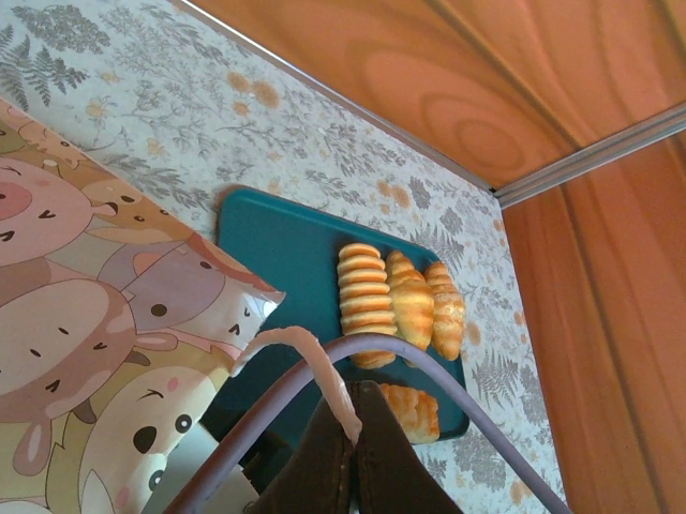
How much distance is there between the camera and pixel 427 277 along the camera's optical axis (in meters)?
0.607

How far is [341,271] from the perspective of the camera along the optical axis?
0.492m

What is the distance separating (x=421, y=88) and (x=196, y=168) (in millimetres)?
431

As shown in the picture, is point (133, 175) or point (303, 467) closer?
point (303, 467)

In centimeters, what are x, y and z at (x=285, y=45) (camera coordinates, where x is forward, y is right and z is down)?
(59.7, -8.3, -30.2)

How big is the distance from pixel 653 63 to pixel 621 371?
1.688ft

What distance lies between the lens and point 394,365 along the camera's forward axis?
1.708ft

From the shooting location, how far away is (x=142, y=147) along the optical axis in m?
0.397

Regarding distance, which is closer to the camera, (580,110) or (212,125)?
(212,125)

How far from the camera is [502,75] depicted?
67.9 cm

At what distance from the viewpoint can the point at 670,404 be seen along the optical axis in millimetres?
668

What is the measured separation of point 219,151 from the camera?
457 mm

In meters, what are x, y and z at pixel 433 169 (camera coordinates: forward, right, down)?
(0.778, 0.167, -0.161)

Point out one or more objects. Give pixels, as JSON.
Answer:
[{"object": "paper bag", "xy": [98, 320]}]

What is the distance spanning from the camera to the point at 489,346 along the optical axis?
2.294ft

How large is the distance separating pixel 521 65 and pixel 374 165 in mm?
287

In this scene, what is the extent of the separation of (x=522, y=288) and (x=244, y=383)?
70.3 centimetres
